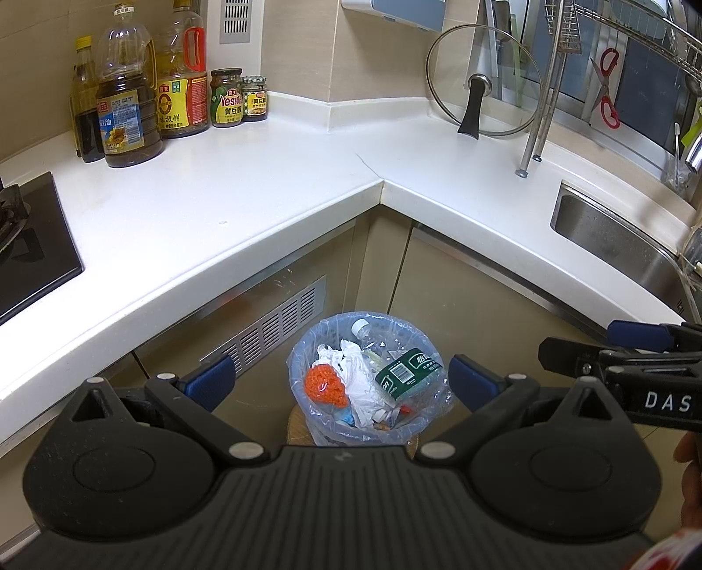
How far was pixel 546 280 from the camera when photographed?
13.50 inches

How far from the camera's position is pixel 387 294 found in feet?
1.879

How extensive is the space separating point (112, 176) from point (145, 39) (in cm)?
23.6

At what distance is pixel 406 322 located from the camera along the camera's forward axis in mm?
563

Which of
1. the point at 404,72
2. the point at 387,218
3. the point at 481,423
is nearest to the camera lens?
the point at 481,423

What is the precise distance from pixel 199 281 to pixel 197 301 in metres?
0.020

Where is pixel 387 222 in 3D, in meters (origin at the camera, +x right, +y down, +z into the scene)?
(0.071, -0.084, 0.501)

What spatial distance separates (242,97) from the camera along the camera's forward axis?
58.6cm

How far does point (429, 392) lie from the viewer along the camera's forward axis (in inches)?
18.11

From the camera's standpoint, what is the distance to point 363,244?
541 millimetres

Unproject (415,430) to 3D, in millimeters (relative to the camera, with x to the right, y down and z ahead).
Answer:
(103, 214, 413)

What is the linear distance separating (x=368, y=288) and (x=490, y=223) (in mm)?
273

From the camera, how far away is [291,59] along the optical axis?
577 millimetres

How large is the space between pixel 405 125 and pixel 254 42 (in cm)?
41.4

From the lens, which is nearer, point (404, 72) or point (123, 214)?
point (123, 214)

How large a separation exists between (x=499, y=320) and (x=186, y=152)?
55.8 cm

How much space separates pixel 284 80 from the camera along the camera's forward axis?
61.7 centimetres

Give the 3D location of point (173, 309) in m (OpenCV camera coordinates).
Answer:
(-0.145, 0.028, 0.255)

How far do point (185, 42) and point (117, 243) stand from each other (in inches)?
16.87

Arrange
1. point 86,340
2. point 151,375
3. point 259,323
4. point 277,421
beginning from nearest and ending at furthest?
point 86,340 → point 151,375 → point 259,323 → point 277,421

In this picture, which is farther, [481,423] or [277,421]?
[277,421]

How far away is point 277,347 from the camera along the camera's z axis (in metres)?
0.473
